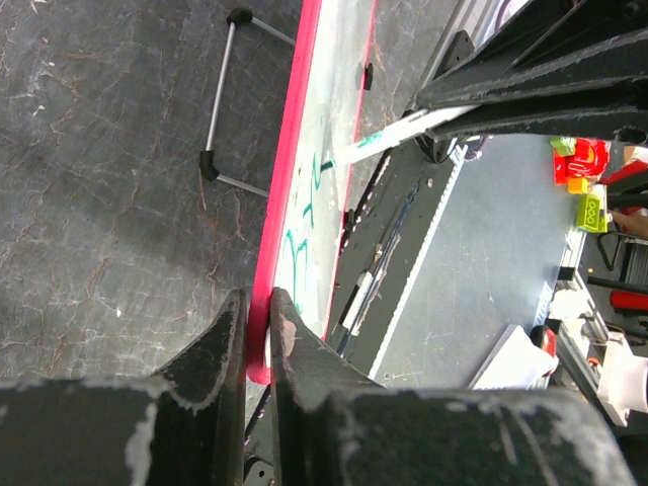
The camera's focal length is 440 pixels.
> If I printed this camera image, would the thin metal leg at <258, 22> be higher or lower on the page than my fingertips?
Higher.
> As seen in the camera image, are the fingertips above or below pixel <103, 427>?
Above.
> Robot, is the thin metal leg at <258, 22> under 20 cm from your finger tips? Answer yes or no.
No.
